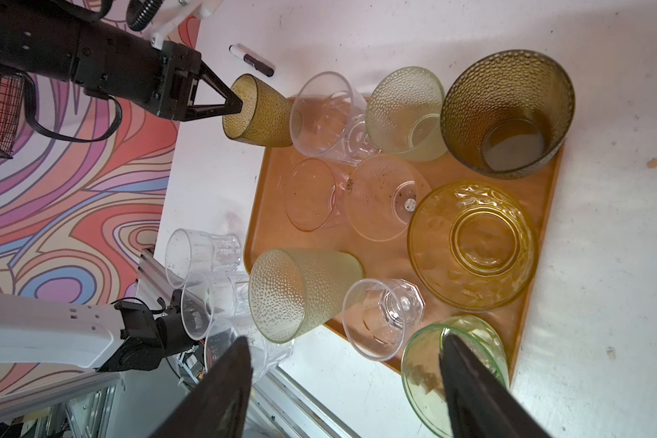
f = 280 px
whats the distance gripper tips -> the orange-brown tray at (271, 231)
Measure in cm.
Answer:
36.6
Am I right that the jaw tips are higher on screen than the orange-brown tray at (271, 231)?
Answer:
no
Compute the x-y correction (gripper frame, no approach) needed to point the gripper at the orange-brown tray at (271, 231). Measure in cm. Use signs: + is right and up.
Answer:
[-10.4, -16.7]
